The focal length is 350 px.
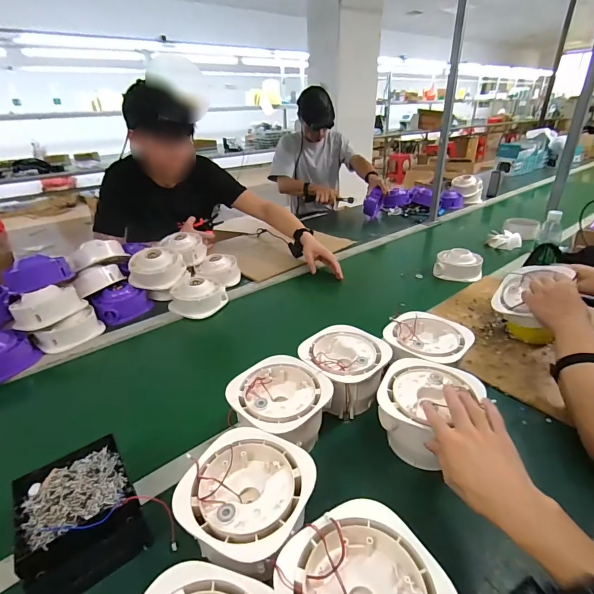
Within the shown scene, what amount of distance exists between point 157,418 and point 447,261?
0.98 m

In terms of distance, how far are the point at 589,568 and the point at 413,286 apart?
86.3cm

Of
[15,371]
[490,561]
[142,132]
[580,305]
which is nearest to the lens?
[490,561]

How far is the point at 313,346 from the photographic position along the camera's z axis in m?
0.61

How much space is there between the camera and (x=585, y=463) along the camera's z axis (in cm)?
49.5

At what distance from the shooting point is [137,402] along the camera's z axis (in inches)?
37.55

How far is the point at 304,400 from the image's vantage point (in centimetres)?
50.7

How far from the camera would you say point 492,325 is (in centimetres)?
82.9

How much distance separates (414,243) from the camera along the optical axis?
1.60 metres

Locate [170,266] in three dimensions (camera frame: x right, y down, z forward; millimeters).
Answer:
(-339, -81, 935)

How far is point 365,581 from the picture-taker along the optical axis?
0.33 m

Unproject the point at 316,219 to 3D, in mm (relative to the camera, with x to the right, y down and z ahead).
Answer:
(118, -473, 2144)

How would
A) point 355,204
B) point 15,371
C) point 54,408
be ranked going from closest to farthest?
point 15,371 < point 54,408 < point 355,204

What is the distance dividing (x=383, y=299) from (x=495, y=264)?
0.47m

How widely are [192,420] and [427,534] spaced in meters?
0.77

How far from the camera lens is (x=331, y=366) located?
1.866ft

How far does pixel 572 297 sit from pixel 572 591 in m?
0.54

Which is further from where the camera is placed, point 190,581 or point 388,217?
point 388,217

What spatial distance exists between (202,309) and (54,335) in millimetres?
324

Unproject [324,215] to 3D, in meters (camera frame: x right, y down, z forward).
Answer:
(0.166, -0.494, 2.128)

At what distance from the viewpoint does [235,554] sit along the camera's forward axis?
33.2 centimetres

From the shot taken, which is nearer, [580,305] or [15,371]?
[580,305]

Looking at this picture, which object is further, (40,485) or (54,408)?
(54,408)
